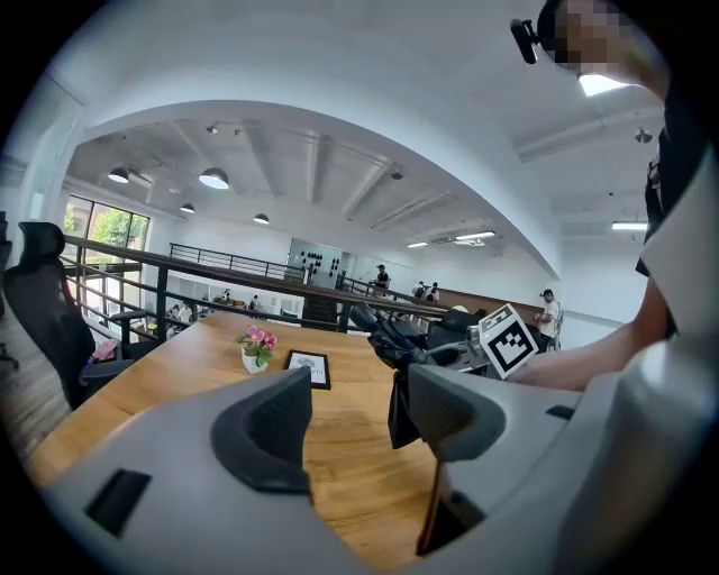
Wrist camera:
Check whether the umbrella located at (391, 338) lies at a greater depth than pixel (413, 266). No.
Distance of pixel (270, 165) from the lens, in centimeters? Maybe 366.2cm.
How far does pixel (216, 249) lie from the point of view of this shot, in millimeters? 4889mm from the camera.
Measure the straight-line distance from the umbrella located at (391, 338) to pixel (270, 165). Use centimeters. approx 534.2cm
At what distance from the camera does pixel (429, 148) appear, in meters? Looks like 1.127m.
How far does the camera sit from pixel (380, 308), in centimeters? It's roughly 115.6cm from the lens.
